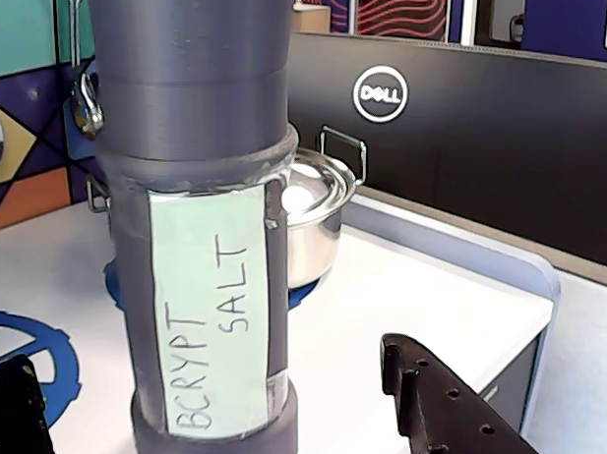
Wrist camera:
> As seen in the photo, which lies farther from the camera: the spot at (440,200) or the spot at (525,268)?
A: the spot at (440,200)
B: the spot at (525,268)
A
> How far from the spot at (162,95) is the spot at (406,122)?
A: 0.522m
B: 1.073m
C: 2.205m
A
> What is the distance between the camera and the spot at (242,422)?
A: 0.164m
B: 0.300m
A
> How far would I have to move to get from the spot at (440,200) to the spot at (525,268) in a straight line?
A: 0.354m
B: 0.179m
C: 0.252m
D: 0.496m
A
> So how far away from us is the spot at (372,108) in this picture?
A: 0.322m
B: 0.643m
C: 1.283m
B
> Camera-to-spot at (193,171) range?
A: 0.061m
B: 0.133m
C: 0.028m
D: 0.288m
B
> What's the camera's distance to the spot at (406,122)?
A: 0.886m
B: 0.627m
B
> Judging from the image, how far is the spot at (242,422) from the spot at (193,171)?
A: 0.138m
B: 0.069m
B
